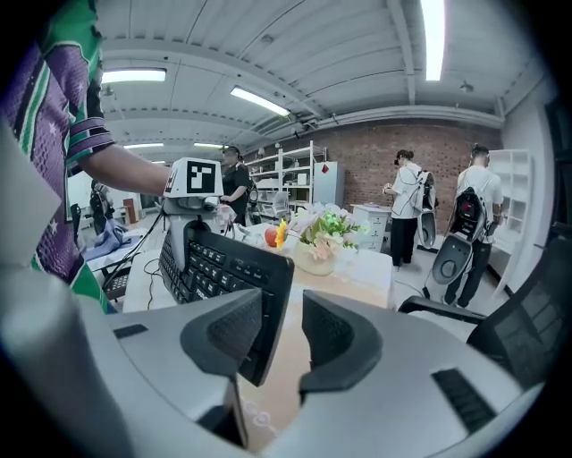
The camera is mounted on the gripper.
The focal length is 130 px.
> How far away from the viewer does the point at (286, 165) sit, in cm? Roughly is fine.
405 centimetres.
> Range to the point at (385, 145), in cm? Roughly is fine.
217 centimetres.
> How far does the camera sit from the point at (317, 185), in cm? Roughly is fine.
287 centimetres.
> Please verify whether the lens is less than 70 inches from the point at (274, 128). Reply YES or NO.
NO.
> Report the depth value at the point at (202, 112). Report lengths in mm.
2472 millimetres.
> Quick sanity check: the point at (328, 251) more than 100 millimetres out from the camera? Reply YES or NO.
YES.
